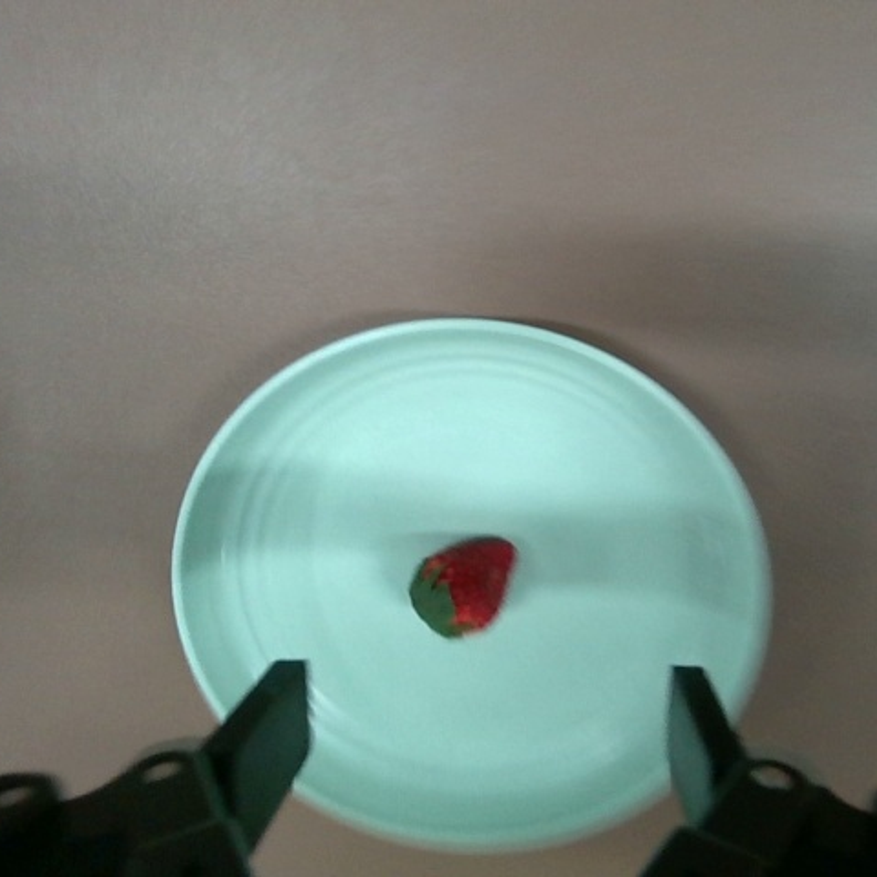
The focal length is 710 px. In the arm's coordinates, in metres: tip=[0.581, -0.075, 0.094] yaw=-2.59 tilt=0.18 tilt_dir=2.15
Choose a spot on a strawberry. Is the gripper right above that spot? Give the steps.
Strawberry: pixel (461, 583)
Going straight down, the gripper lands at: (501, 566)
Error right in the picture: about -0.013 m
Error up in the picture: about -0.002 m
Picture right, in the arm's axes = (cos(yaw), sin(yaw)) = (cos(-2.59), sin(-2.59)) = (-0.852, -0.524)
Picture up, in the arm's axes = (-sin(yaw), cos(yaw)) = (0.524, -0.852)
Move = error right * picture right + error up * picture up = -0.013 * (-0.852, -0.524) + (-0.002) * (0.524, -0.852) = (0.010, 0.009) m
Target = tip + move = (0.581, -0.075) + (0.010, 0.009) = (0.591, -0.066) m
Distance to move = sqrt(0.010^2 + 0.009^2) = 0.013 m
Lined up (within 0.02 m)? 0.013 < 0.02, so yes
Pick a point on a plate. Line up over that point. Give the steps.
Plate: pixel (415, 437)
Going straight down, the gripper lands at: (501, 566)
Error right in the picture: about -0.028 m
Error up in the picture: about 0.044 m
Picture right, in the arm's axes = (cos(yaw), sin(yaw)) = (cos(-2.59), sin(-2.59)) = (-0.852, -0.524)
Picture up, in the arm's axes = (-sin(yaw), cos(yaw)) = (0.524, -0.852)
Move = error right * picture right + error up * picture up = -0.028 * (-0.852, -0.524) + 0.044 * (0.524, -0.852) = (0.047, -0.023) m
Target = tip + move = (0.581, -0.075) + (0.047, -0.023) = (0.628, -0.098) m
Distance to move = sqrt(0.047^2 + (-0.023)^2) = 0.052 m
Lined up to begin with (within 0.02 m)? 0.052 >= 0.02, so no
